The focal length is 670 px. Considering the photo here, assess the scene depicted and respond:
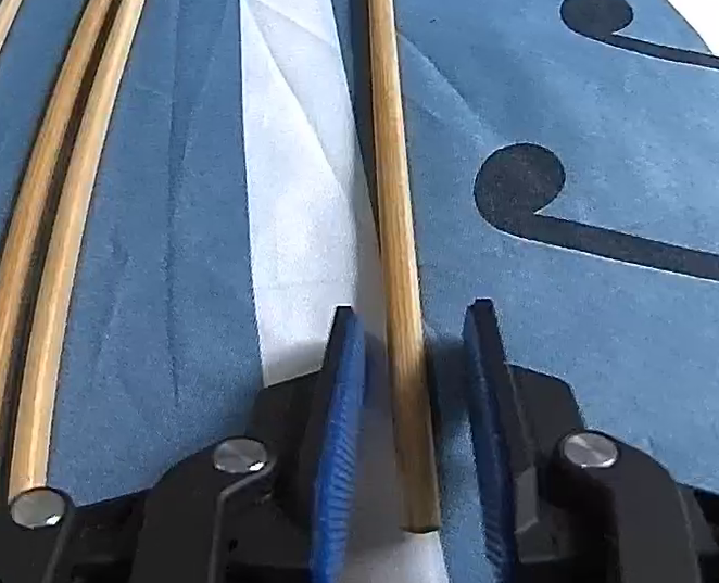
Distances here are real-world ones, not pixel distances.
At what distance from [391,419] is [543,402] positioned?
4.0cm

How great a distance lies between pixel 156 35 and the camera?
7.50 inches

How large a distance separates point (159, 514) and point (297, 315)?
73mm

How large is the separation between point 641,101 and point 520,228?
0.174 feet

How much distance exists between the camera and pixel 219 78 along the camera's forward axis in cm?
17.8

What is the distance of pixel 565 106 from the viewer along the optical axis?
160mm

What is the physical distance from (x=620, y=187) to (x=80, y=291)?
0.13 m

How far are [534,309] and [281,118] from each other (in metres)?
0.08

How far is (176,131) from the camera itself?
0.557 feet

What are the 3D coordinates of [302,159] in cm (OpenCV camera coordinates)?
(-1.4, -3.2, 16.1)

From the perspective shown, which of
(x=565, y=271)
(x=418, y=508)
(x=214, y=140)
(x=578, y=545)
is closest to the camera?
(x=578, y=545)

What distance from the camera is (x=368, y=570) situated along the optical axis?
11.5 cm

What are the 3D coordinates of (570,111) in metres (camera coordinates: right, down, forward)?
(0.053, -0.045, 0.159)

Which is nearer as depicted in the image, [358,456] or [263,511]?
[263,511]

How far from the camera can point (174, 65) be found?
18.3cm

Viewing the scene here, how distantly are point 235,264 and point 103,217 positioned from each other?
0.04 meters

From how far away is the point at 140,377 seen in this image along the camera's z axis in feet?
0.45

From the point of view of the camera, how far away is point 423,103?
165mm

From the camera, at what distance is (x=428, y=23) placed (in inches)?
7.12

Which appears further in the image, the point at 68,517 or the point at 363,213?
the point at 363,213

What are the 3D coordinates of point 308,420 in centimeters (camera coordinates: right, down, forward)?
(-0.7, 1.8, 9.3)

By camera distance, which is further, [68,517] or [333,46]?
[333,46]

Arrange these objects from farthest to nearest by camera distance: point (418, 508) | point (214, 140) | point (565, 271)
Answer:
point (214, 140), point (565, 271), point (418, 508)
